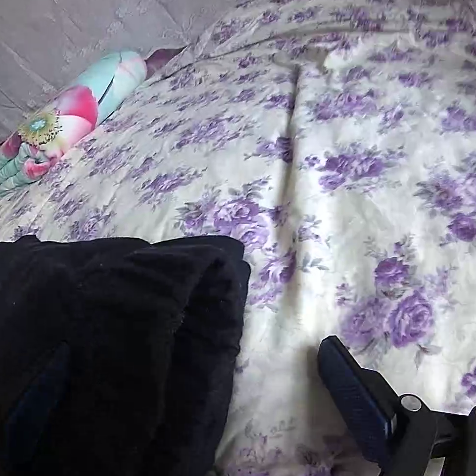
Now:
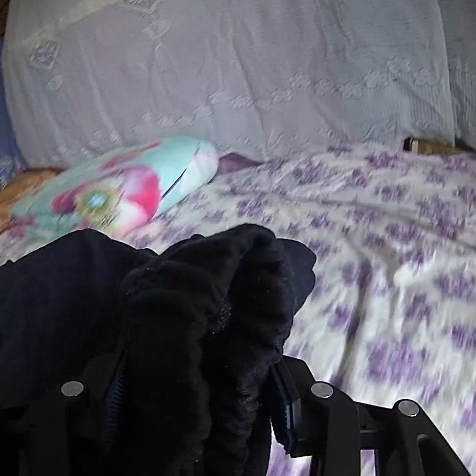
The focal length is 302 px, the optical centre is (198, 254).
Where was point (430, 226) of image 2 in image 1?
[351, 27]
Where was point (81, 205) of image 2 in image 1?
[25, 133]
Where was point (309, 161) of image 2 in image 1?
[222, 23]
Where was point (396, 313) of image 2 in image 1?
[333, 81]
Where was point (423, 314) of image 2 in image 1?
[362, 75]
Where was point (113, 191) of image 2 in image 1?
[50, 113]
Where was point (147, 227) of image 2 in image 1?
[92, 133]
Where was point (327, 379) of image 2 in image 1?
[275, 137]
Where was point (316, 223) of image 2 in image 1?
[243, 64]
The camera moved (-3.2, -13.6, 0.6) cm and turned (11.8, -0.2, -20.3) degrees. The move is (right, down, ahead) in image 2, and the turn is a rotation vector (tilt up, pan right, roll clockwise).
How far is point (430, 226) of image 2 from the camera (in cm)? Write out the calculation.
Match in image 1: (351, 27)
Lens distortion: too large to triangulate
Estimated depth ≈ 37.9 cm
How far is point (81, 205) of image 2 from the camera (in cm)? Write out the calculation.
Match in image 1: (25, 133)
Lens distortion: too large to triangulate
Estimated depth ≈ 50.4 cm
